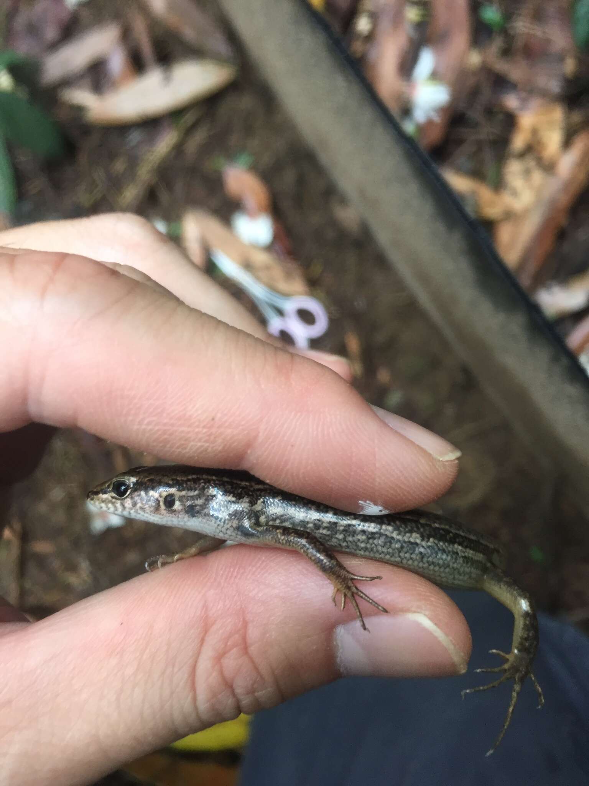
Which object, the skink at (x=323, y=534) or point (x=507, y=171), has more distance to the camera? point (x=507, y=171)
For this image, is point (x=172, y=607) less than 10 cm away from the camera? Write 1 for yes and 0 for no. 1
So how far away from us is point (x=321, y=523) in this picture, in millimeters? 86 mm
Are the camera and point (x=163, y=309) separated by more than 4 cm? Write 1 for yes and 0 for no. 1
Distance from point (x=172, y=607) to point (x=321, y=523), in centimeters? 1.9 cm
